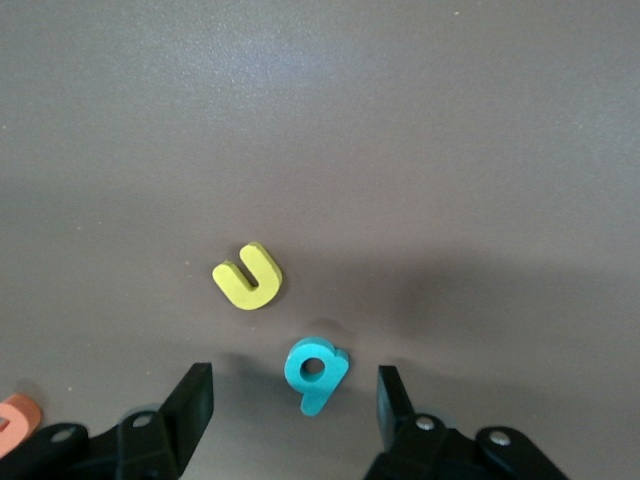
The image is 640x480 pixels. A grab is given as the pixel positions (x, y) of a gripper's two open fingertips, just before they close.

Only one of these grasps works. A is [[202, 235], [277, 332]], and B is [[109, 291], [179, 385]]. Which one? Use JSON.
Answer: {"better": "A", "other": "misses"}

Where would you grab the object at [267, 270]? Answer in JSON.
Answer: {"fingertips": [[209, 304], [297, 246]]}

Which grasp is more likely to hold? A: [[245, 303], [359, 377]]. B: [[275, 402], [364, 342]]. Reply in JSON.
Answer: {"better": "B", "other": "blocked"}

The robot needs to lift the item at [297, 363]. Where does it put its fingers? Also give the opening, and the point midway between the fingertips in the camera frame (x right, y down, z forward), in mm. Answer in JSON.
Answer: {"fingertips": [[263, 346], [355, 395]], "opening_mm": 47, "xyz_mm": [-6, 58, 173]}

